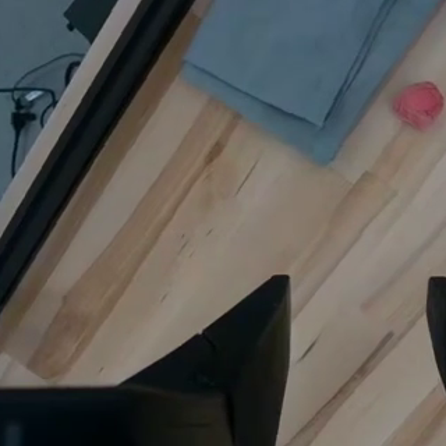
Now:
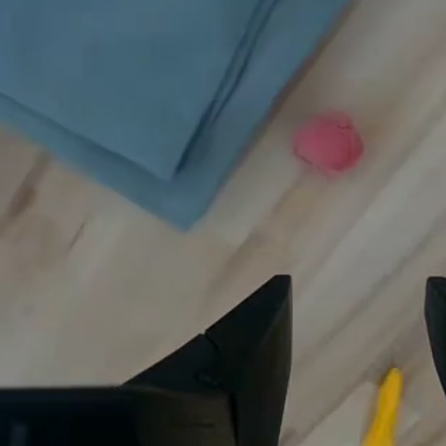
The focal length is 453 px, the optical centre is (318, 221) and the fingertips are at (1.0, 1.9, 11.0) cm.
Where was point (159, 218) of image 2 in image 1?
[308, 159]
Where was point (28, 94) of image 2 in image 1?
[235, 77]
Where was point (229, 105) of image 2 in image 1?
[355, 80]
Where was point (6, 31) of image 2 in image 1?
[226, 40]
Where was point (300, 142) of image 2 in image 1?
[401, 104]
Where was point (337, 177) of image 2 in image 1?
[423, 131]
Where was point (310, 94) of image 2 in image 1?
[405, 74]
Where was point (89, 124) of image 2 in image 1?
[271, 94]
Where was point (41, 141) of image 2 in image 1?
[235, 109]
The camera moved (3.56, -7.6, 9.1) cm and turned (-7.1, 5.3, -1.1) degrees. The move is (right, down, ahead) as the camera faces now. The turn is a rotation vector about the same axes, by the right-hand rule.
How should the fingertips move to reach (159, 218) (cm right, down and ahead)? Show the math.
Match in image 1: (308, 159)
Lens distortion: small
Without the rotation = (308, 159) rotated by (7.1, -5.3, 1.1) degrees = (267, 99)
Disparity in y = 99 − 218 = -119 px
Pixels from centre = 99 − 221 = -122 px
Depth = (focal length × move down − pixels from centre × move ahead) / disparity = (453 × (-7.6) − (-122) × 9.1) / (-119) = (-3442.8 − (-1110.2)) / (-119) = -2332.6 / (-119) = 19.6 cm
Right of the camera = (x − centre x) × depth / focal length = (159 − 318) × 19.6 / 453 = -6.9 cm
Down from the camera = (y − centre y) × depth / focal length = (218 − 221) × 19.6 / 453 = -0.1 cm
From the fingertips = (right, down, depth) − fingertips = (-6.9, -0.1, 19.6) − (1.0, 1.9, 11.0) = (-7.9, -2.0, 8.6) cm
Between the fingers? no
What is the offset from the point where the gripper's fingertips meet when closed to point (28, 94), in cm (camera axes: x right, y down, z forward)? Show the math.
Match in image 1: (235, 77)
Lens distortion: small
Without the rotation = (235, 77) rotated by (7.1, -5.3, 1.1) degrees = (189, 6)
Disparity in x = 189 − 28 = 161 px
Pixels from centre = 189 − 318 = -129 px
Depth = (focal length × move right − pixels from centre × move ahead) / disparity = (453 × 3.56 − (-129) × 9.1) / 161 = (1612.68 − (-1173.9)) / 161 = 2786.58 / 161 = 17.3 cm
Right of the camera = (x − centre x) × depth / focal length = (28 − 318) × 17.3 / 453 = -11.1 cm
Down from the camera = (y − centre y) × depth / focal length = (94 − 221) × 17.3 / 453 = -4.9 cm
From the fingertips = (right, down, depth) − fingertips = (-11.1, -4.9, 17.3) − (1.0, 1.9, 11.0) = (-12.1, -6.8, 6.3) cm
Between the fingers? no
